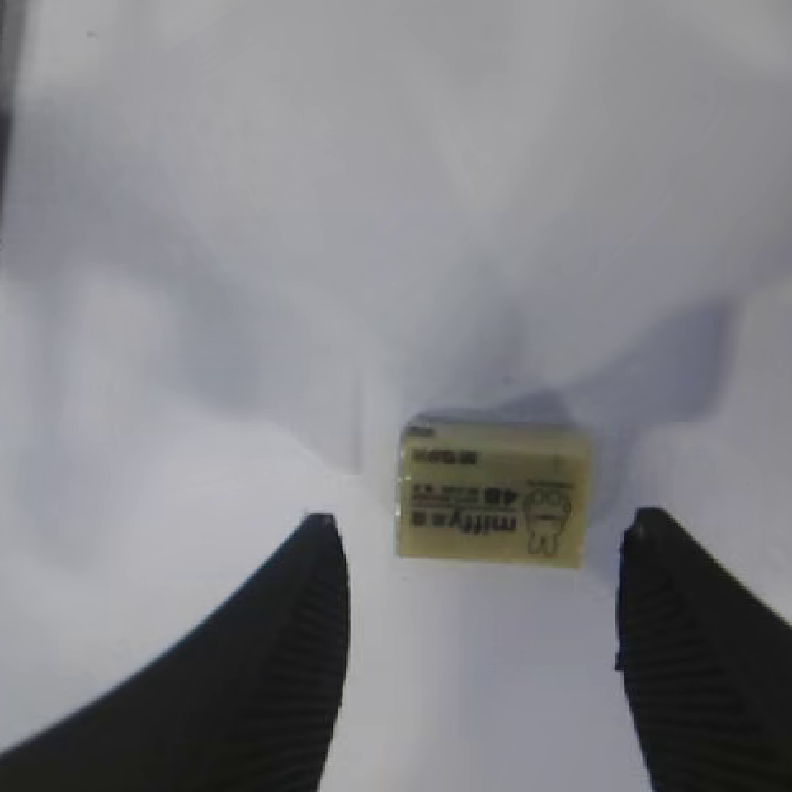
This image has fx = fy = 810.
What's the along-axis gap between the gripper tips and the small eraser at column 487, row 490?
1.4 cm
